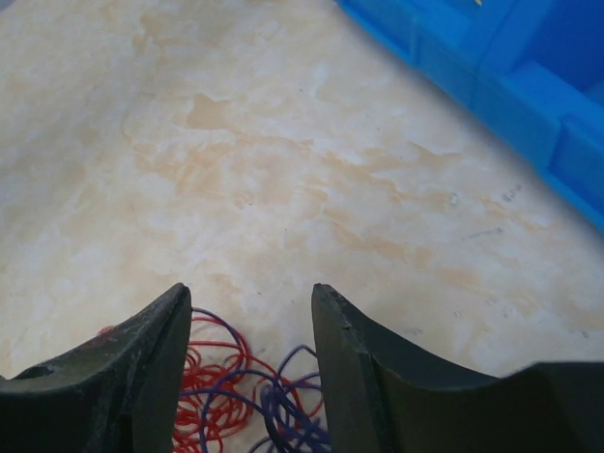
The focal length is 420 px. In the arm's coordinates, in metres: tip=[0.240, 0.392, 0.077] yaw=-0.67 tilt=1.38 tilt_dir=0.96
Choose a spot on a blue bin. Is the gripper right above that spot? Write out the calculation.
Blue bin: pixel (589, 47)
Going straight down, the gripper lands at: (293, 337)
Offset right in the picture ≈ 0.142 m
Offset up in the picture ≈ 0.099 m
Picture right, in the arm's axes = (cos(yaw), sin(yaw)) = (cos(-0.67), sin(-0.67)) = (0.784, -0.621)
Picture up, in the arm's axes = (-sin(yaw), cos(yaw)) = (0.621, 0.784)
Move = offset right * picture right + offset up * picture up = 0.142 * (0.784, -0.621) + 0.099 * (0.621, 0.784) = (0.173, -0.011) m
Goal = tip + move = (0.240, 0.392) + (0.173, -0.011) = (0.413, 0.381) m
Length of the move = sqrt(0.173^2 + (-0.011)^2) = 0.173 m
Lined up (within 0.02 m)? 0.173 >= 0.02, so no
